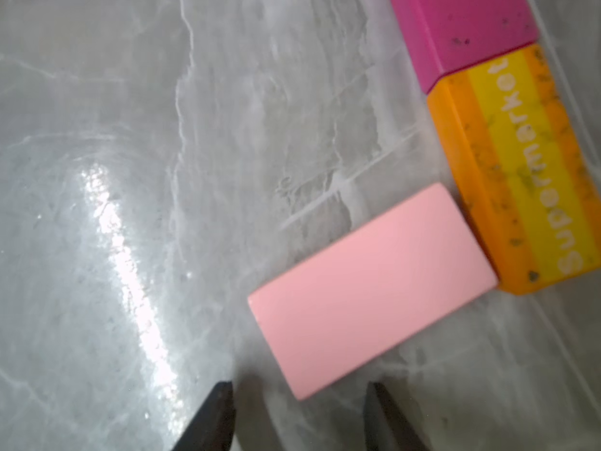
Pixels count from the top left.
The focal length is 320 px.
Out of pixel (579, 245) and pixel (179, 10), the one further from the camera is pixel (179, 10).
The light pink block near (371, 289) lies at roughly 0.09 m from the camera.
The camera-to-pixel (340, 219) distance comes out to 0.10 m.
